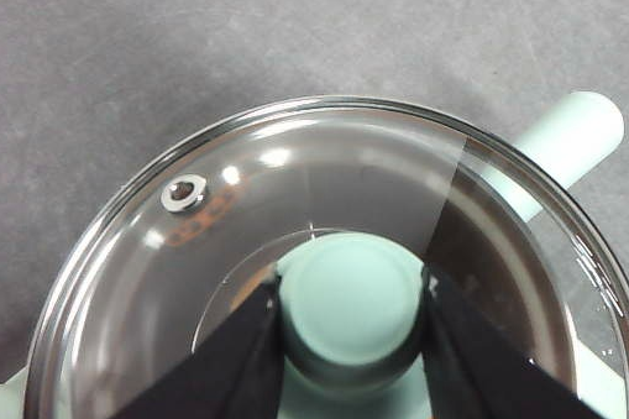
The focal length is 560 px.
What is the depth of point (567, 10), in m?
0.421
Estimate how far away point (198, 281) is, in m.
0.174
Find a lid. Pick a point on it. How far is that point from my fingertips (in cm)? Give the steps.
Where the fingertips would meet: pixel (357, 288), depth: about 12.3 cm
Lid: pixel (334, 193), depth: about 18.4 cm
Forward = object depth - fingertip depth = 18.4 - 12.3 = 6.1 cm
Right of the fingertips: about -0.7 cm
Down from the fingertips: about -1.7 cm
Distance = sqrt(forward^2 + right^2 + down^2) = sqrt(6.1^2 + (-0.7)^2 + (-1.7)^2) = 6.4 cm
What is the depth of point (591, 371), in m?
0.154
